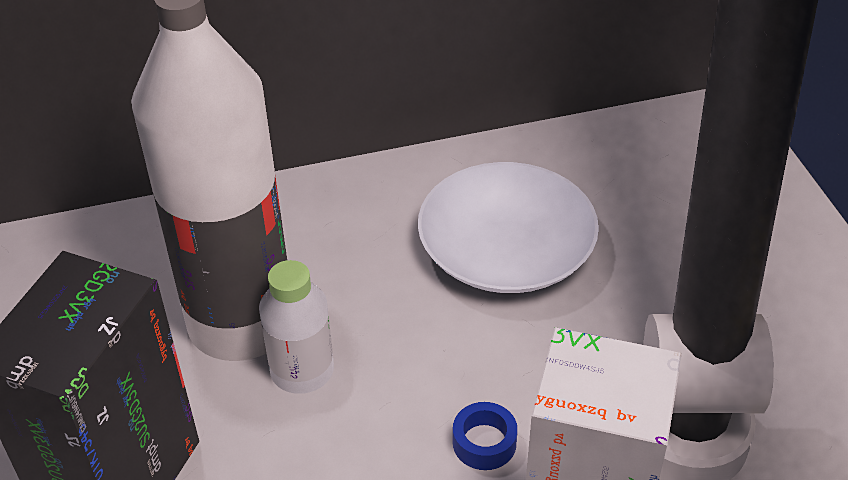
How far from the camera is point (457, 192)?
3.360 ft

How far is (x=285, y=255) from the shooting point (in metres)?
0.90

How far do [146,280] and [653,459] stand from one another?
0.33 metres

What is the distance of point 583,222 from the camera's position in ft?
3.26

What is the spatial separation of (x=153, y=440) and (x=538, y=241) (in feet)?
1.24

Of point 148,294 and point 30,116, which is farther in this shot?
point 30,116

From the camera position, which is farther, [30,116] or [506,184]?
[506,184]

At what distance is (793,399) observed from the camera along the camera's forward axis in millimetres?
891

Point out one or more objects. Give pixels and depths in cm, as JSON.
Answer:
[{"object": "bottle", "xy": [296, 329], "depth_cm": 84.7}, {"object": "bowl", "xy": [508, 227], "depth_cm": 101.7}]

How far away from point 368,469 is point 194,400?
150 millimetres

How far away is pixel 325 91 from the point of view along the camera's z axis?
3.376ft

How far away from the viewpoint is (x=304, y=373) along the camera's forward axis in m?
0.88

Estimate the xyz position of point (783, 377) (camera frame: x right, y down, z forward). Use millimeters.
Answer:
(279, 107, 905)

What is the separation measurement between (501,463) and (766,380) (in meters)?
0.20

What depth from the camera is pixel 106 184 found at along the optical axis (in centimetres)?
103.6

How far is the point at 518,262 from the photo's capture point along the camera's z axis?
0.99 metres

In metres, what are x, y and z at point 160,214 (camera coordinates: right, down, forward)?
(-0.188, -0.018, 0.835)

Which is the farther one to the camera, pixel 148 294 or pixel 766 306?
pixel 766 306
